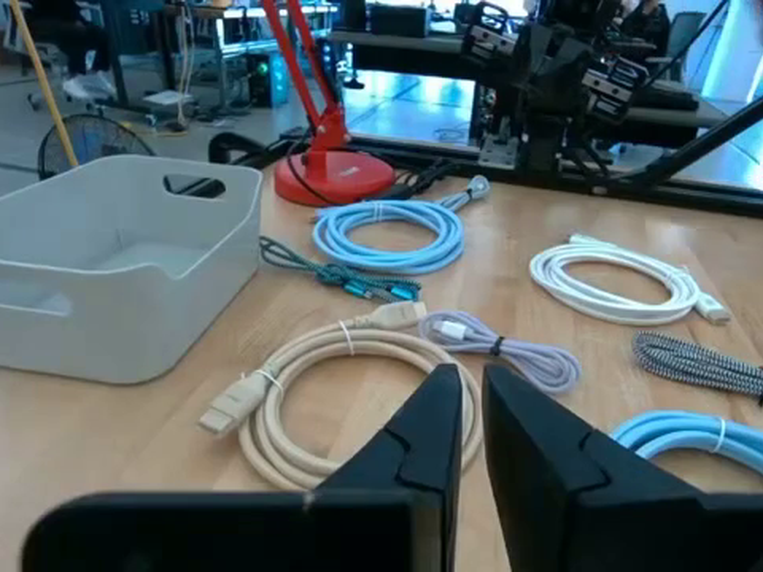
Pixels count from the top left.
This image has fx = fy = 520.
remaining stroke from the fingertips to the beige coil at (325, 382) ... 19 centimeters
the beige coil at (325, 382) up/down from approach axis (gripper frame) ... Down: 11 centimeters
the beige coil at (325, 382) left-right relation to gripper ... Left
